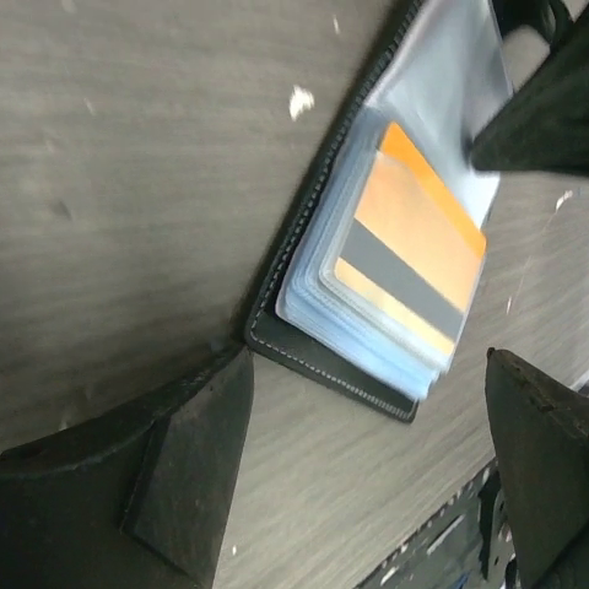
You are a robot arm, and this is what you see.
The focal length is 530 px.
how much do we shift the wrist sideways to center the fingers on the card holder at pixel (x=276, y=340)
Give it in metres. left 0.027
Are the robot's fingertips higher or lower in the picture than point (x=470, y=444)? higher
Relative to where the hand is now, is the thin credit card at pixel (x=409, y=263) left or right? right
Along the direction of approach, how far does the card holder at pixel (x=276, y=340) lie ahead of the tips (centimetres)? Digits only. 0.9
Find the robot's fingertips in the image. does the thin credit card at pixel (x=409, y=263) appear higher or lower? higher
